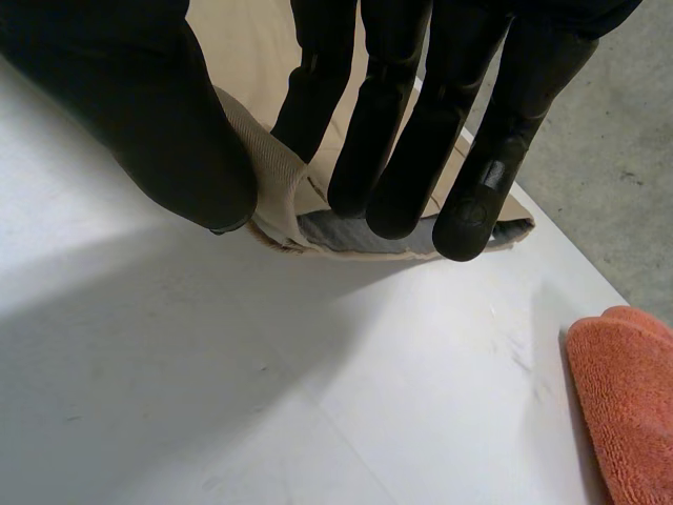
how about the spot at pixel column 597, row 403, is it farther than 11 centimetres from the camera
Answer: Yes
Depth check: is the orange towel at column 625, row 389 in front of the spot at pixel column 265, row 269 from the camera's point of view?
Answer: No
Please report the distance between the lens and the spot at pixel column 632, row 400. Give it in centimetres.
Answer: About 25 centimetres
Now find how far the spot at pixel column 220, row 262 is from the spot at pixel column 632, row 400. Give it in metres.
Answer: About 0.26 metres
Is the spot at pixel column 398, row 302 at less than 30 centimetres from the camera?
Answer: Yes
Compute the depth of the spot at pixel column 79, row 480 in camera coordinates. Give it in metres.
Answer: About 0.11 metres
